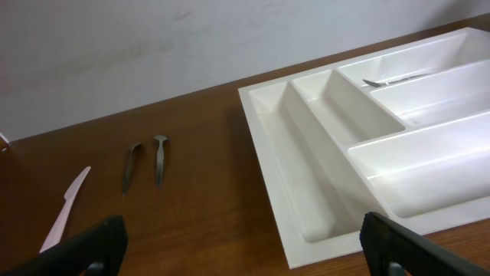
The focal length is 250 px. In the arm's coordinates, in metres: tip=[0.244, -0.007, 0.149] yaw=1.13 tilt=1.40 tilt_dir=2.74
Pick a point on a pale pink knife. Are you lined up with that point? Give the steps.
Pale pink knife: at (53, 238)
Where the gripper would land if lowered vertically: below the image
Offset right in the image: about -0.297 m
Offset up in the image: about 0.131 m
Image right, in the arm's axes = (cos(yaw), sin(yaw)) = (cos(1.13), sin(1.13)) = (0.427, 0.904)
Image up, in the arm's axes = (-sin(yaw), cos(yaw)) = (-0.904, 0.427)
Move = offset right * image right + offset up * image up = -0.297 * (0.427, 0.904) + 0.131 * (-0.904, 0.427) = (-0.245, -0.213) m
Target = tip + move = (0.244, -0.007) + (-0.245, -0.213) = (-0.001, -0.220) m
Length of the move = sqrt((-0.245)^2 + (-0.213)^2) = 0.325 m
Lined up (within 0.02 m)? 0.325 >= 0.02, so no
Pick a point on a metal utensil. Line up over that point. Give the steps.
Metal utensil: at (158, 137)
Where the gripper would land if lowered vertically: below the image
Offset right in the image: about -0.204 m
Offset up in the image: about 0.329 m
Image right, in the arm's axes = (cos(yaw), sin(yaw)) = (cos(1.13), sin(1.13)) = (0.427, 0.904)
Image up, in the arm's axes = (-sin(yaw), cos(yaw)) = (-0.904, 0.427)
Move = offset right * image right + offset up * image up = -0.204 * (0.427, 0.904) + 0.329 * (-0.904, 0.427) = (-0.385, -0.044) m
Target = tip + move = (0.244, -0.007) + (-0.385, -0.044) = (-0.141, -0.051) m
Length of the move = sqrt((-0.385)^2 + (-0.044)^2) = 0.388 m
Lined up already (within 0.02 m)? 0.388 >= 0.02, so no
